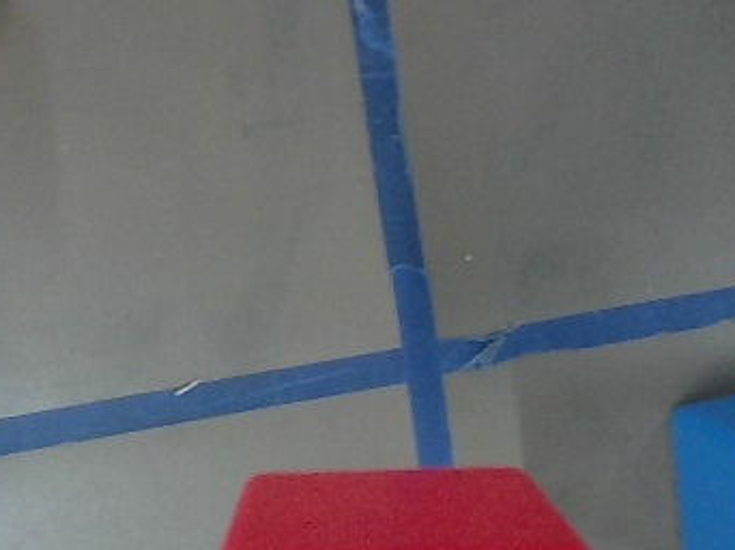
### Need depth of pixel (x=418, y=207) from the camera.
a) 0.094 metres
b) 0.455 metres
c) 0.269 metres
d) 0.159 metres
c)

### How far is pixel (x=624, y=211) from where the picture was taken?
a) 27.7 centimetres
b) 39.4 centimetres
a)

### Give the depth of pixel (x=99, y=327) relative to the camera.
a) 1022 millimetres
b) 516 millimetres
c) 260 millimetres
c)

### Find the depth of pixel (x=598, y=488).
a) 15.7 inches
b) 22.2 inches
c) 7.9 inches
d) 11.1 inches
d)

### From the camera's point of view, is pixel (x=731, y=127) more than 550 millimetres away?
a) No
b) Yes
a)

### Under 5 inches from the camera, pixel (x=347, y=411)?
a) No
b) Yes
a)

